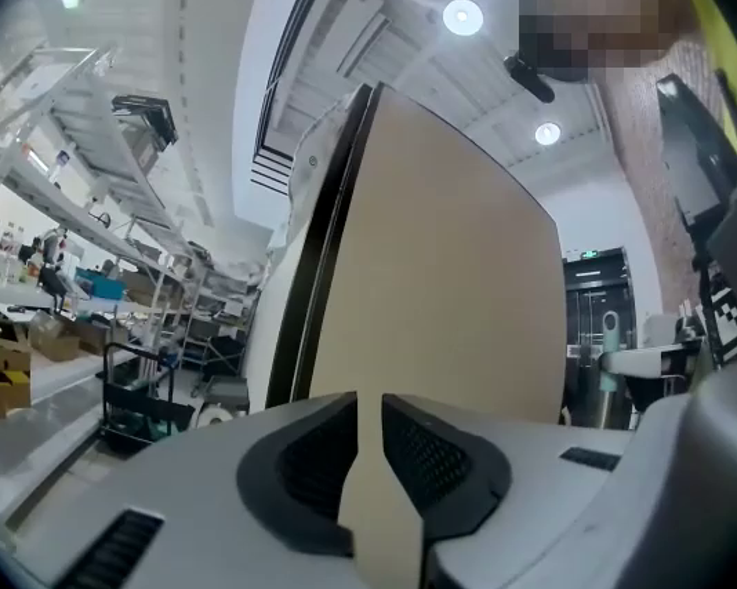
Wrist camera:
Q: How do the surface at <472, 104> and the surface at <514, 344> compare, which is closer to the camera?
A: the surface at <514, 344>
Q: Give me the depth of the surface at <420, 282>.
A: approximately 0.33 metres
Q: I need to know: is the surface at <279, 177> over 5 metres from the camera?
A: no
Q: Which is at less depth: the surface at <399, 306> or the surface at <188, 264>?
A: the surface at <399, 306>
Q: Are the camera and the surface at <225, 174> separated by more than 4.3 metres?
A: no
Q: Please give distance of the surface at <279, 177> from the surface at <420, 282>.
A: approximately 3.41 metres
